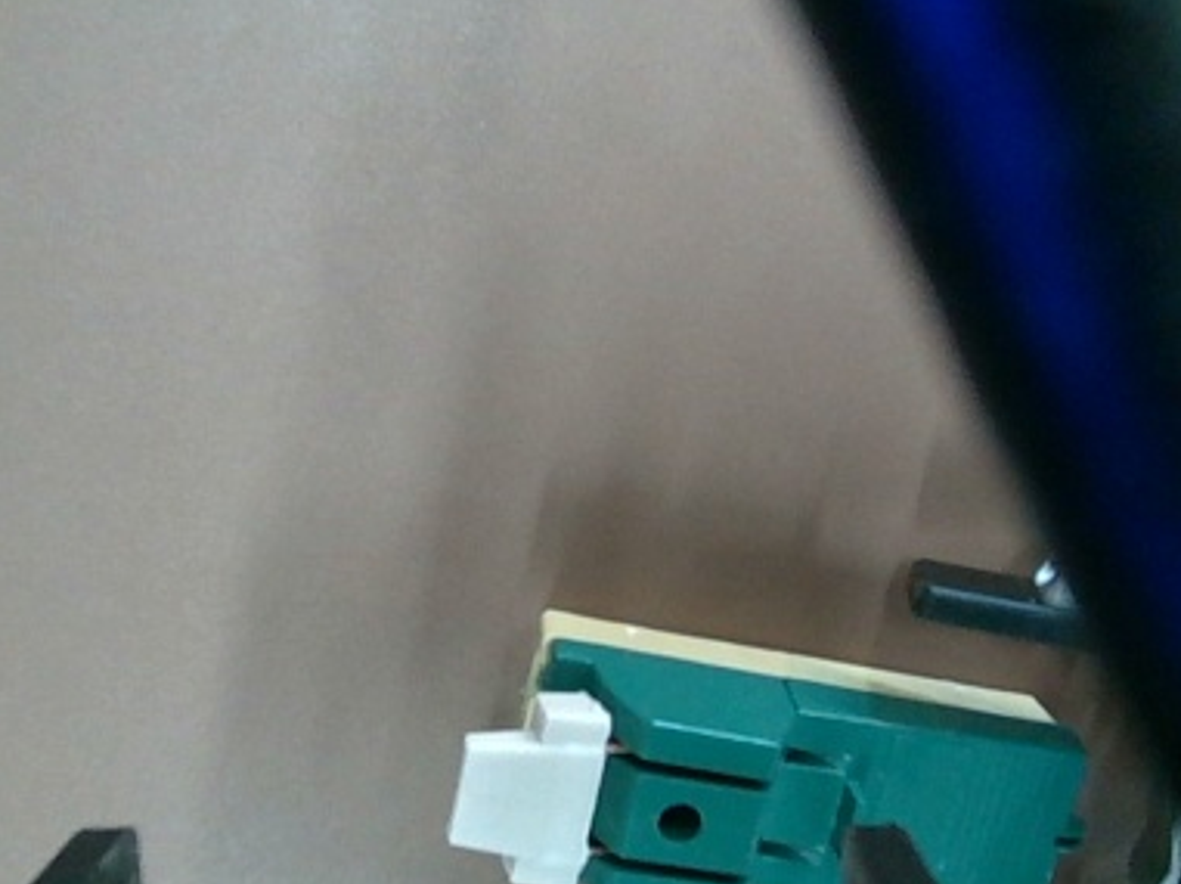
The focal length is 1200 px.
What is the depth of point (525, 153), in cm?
25.1
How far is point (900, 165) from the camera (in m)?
0.252
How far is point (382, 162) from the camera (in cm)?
25.0
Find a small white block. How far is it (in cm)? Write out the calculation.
Position in the image: (525, 792)
Edge pixels: (511, 881), (545, 691)
Span in pixels = sqrt((545 - 511)**2 + (881 - 691)**2) = 193 px
Real span ~ 3.7 cm
Distance = focal length * real span / span in pixels = 1200 * 3.7 / 193 = 23.0 cm
